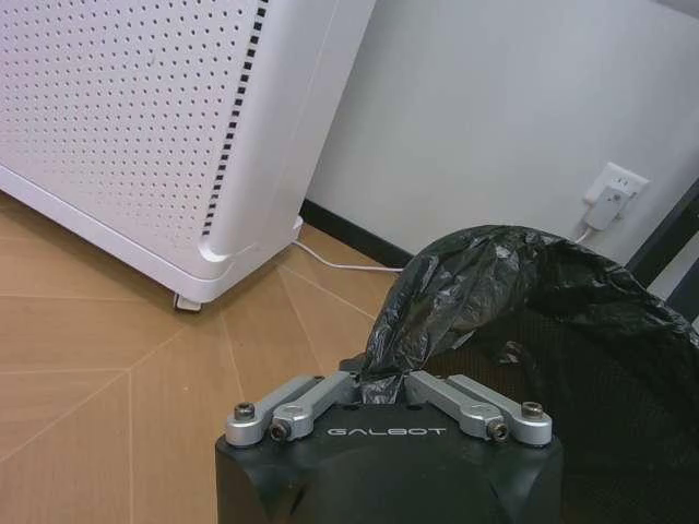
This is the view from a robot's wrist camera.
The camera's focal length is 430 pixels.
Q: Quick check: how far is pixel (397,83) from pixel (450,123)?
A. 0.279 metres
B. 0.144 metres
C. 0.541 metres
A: B. 0.144 metres
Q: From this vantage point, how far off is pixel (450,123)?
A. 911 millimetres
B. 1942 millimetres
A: A. 911 millimetres
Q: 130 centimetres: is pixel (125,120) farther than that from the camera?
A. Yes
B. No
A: B. No
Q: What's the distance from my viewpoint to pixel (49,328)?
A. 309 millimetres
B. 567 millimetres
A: B. 567 millimetres
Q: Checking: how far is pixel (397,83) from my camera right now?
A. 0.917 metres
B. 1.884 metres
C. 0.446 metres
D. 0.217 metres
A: A. 0.917 metres
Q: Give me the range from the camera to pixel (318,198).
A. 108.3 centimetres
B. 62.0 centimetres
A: A. 108.3 centimetres
